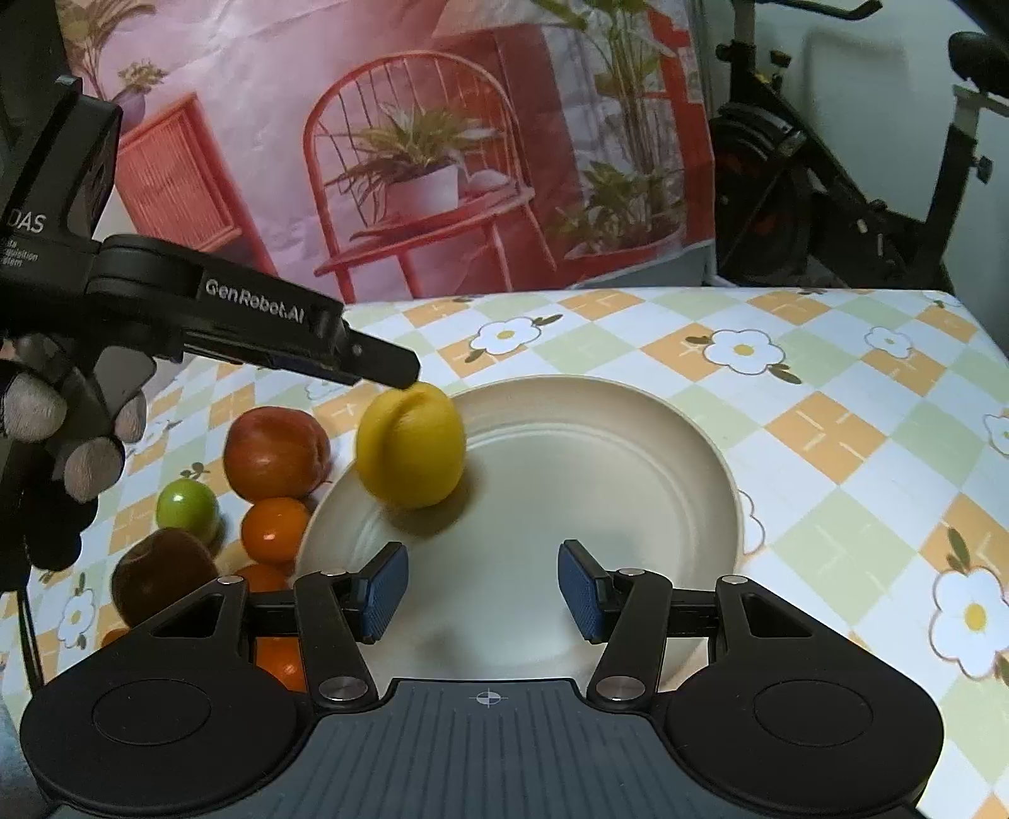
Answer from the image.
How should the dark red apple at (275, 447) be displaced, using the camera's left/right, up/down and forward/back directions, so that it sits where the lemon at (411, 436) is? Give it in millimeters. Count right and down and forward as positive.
(85, -6, -38)

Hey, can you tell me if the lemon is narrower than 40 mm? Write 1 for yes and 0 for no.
0

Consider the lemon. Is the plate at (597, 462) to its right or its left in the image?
right

